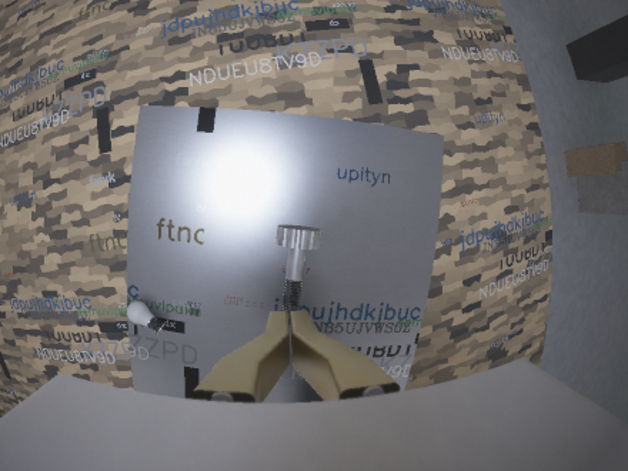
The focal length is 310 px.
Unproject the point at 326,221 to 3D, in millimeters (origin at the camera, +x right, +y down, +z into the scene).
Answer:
(11, -13, 286)

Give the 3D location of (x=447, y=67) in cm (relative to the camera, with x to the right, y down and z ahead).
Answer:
(15.6, -18.0, 28.5)

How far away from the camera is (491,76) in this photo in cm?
29.5

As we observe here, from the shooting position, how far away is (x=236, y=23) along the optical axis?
0.814 feet

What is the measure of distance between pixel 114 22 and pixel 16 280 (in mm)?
337

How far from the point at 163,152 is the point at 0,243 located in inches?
10.39

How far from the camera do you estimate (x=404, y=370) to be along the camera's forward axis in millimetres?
323

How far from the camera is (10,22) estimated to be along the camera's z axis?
0.189 m

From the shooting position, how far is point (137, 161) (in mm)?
253

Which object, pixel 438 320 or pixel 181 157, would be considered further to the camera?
pixel 438 320

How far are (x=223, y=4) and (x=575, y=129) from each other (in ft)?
6.786

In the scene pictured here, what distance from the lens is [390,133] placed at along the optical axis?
0.284 meters

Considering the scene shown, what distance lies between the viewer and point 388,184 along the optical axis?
291 mm

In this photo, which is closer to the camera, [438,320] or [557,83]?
[438,320]

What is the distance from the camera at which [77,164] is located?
24.3cm

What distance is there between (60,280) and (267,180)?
0.854 ft
